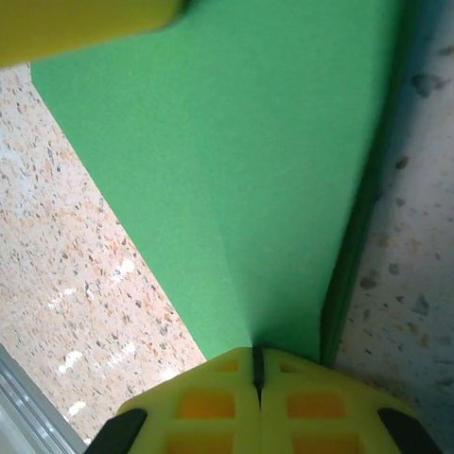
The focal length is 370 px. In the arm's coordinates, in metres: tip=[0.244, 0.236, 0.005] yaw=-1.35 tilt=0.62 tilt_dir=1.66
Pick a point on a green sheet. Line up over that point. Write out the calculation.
Green sheet: at (222, 128)
Spot straight below the gripper: (265, 365)
Offset right in the image ≈ -0.004 m
Offset up in the image ≈ 0.059 m
Image right, in the arm's axes = (cos(yaw), sin(yaw)) = (cos(-1.35), sin(-1.35)) = (0.219, -0.976)
Image up, in the arm's axes = (-sin(yaw), cos(yaw)) = (0.976, 0.219)
Move = offset right × image right + offset up × image up = -0.004 × (0.219, -0.976) + 0.059 × (0.976, 0.219) = (0.057, 0.017) m
Goal = tip + move = (0.244, 0.236) + (0.057, 0.017) = (0.301, 0.253) m
Distance to move = √(0.057² + 0.017²) = 0.059 m
Lined up before the move (within 0.02 m)? 0.059 ≥ 0.02, so no
